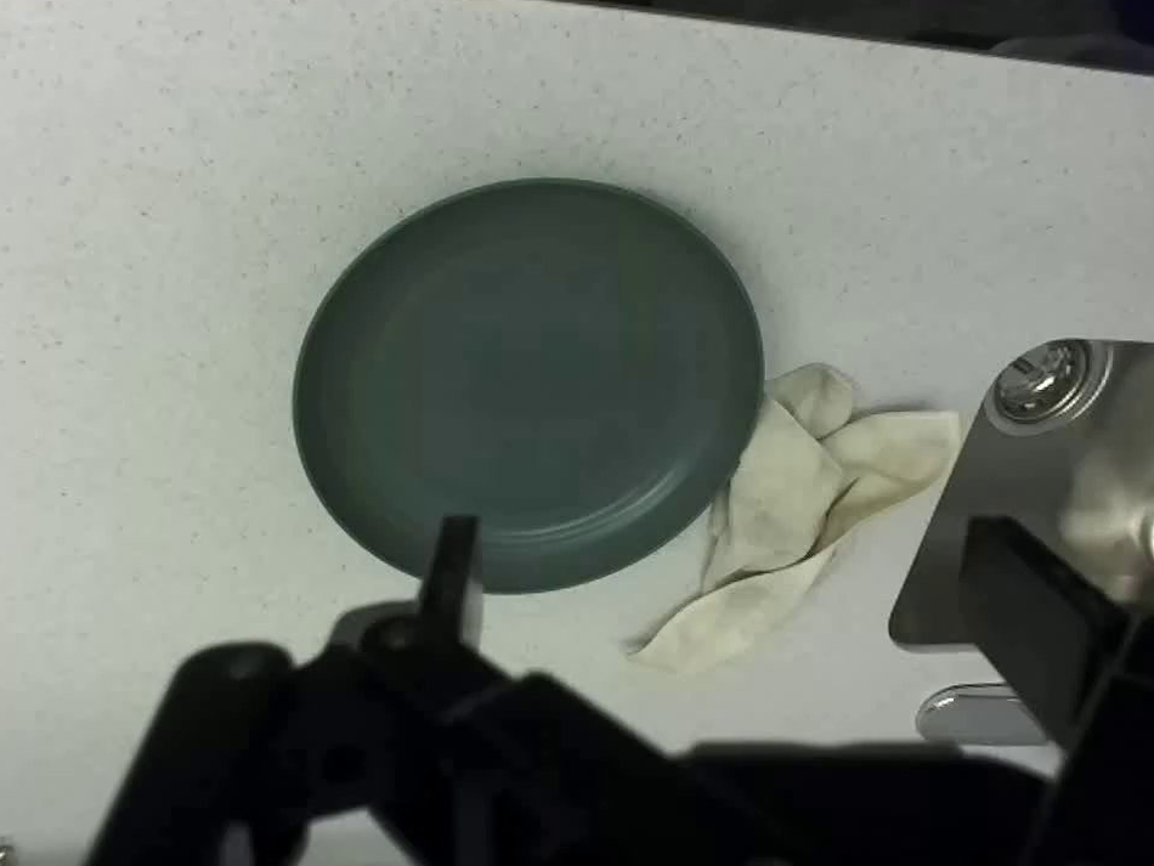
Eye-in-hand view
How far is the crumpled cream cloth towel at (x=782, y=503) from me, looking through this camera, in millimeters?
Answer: 515 millimeters
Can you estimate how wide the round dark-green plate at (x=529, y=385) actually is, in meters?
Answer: 0.253 meters
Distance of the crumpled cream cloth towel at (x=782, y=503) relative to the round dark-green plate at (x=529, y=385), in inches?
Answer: 6.4 inches
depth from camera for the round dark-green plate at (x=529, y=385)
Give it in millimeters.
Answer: 498 millimeters
